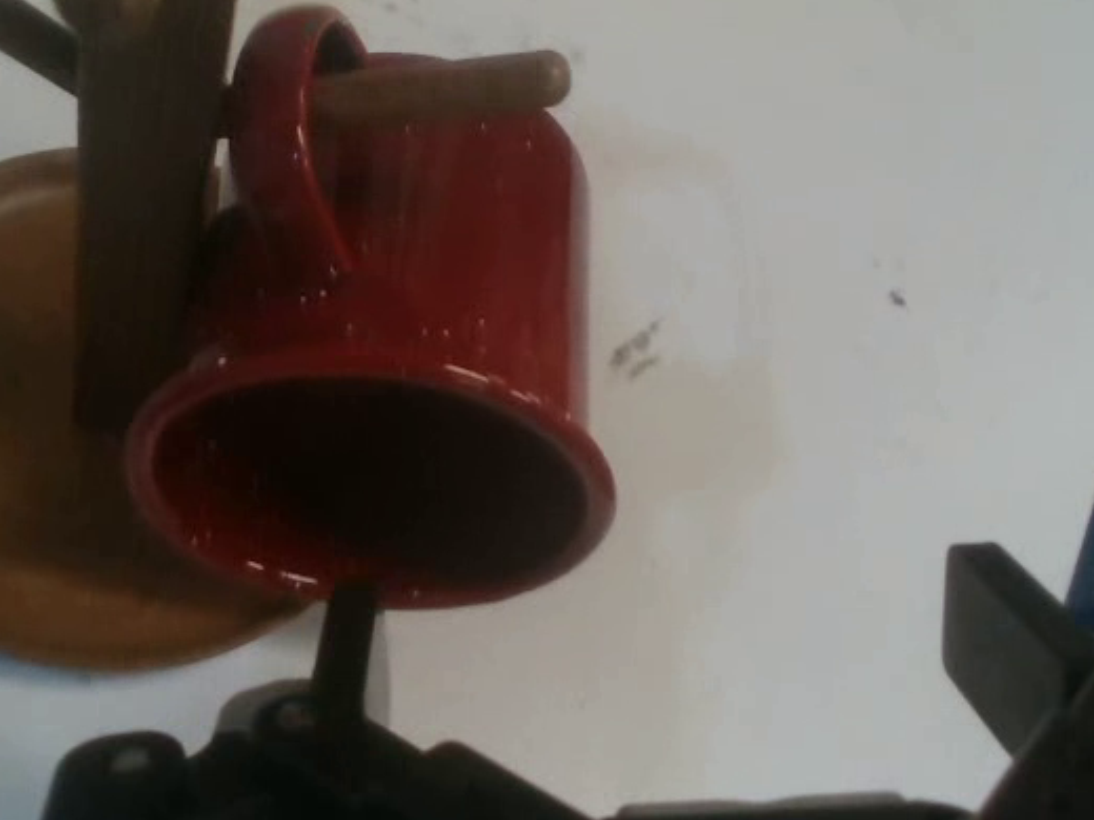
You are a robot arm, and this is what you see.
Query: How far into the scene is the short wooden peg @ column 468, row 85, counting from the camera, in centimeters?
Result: ~21.4 centimeters.
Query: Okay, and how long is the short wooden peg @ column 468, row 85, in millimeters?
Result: ~45 millimeters.
